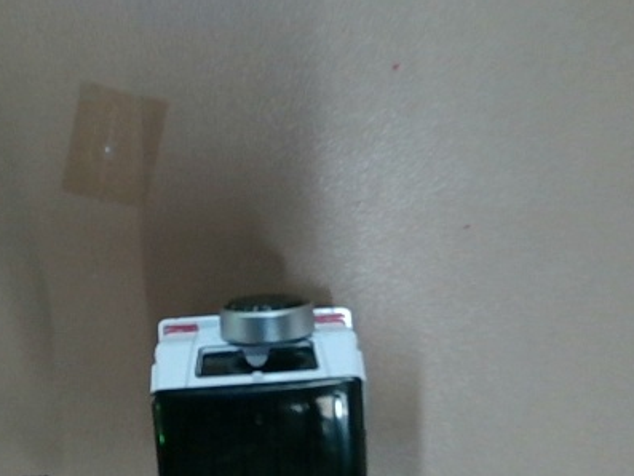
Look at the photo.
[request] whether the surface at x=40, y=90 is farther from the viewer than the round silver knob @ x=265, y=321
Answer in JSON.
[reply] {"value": true}
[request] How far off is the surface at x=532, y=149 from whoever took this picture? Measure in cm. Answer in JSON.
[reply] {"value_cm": 17.3}
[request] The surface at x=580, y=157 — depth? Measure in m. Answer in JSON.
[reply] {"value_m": 0.175}
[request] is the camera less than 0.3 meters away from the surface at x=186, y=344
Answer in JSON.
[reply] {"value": true}
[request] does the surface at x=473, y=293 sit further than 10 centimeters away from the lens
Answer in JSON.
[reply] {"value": true}
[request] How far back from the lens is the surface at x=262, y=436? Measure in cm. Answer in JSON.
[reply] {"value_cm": 12.2}
